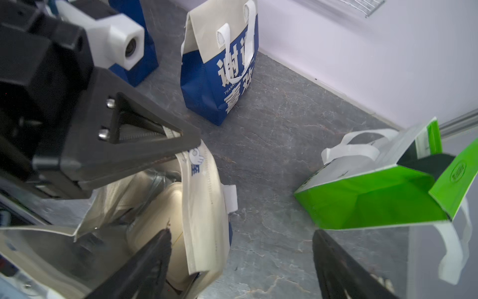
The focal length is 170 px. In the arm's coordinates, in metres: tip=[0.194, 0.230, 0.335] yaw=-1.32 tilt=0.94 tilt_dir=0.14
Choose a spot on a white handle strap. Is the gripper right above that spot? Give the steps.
White handle strap: at (223, 33)
Where the gripper would land: (219, 236)
Offset right in the image ≈ -0.021 m, ignoring height (the point only appears right of the landing spot because of the viewpoint)
Offset up in the image ≈ 0.294 m
Image right, in the arm's axes = (cos(yaw), sin(yaw)) = (cos(-1.32), sin(-1.32)) = (0.248, -0.969)
Image up, in the arm's axes = (-sin(yaw), cos(yaw)) = (0.969, 0.248)
Move = offset right × image right + offset up × image up = -0.021 × (0.248, -0.969) + 0.294 × (0.969, 0.248) = (0.280, 0.093) m
Goal = tip + move = (0.194, 0.230) + (0.280, 0.093) = (0.474, 0.323) m
Length of the move = √(0.280² + 0.093²) = 0.295 m
Lined up (within 0.02 m)? 0.295 ≥ 0.02, so no
